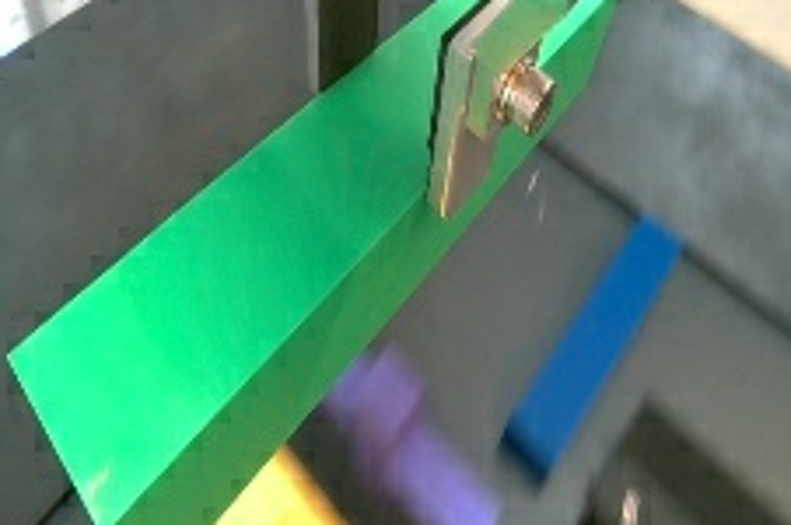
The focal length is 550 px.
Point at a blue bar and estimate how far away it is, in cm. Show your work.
Pixel: (565, 390)
Endpoints: (523, 458), (665, 233)
Span in pixels = sqrt((665 - 523)^2 + (458 - 233)^2) = 266 px
Physical span ≈ 19.7 cm
Distance = focal length * physical span / span in pixels = 550 * 19.7 / 266 = 40.7 cm
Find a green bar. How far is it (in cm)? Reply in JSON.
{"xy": [180, 372], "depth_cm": 12.6}
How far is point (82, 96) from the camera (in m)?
0.383
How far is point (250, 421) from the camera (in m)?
0.137
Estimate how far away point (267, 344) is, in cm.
13.3
